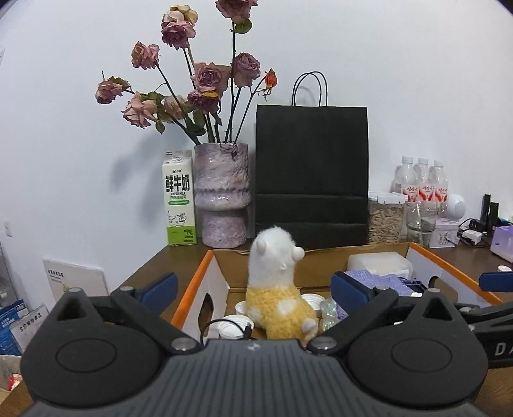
Suppose the plush toy and the vase traded spots. Would the plush toy then be nearer the camera than the vase? no
If you slide a sheet of paper down over the printed photo from its top edge, which of the vase or the plush toy gets hidden first? the vase
Could the gripper sweep through the whole left half of the photo and hit the milk carton located at (177, 167)? yes
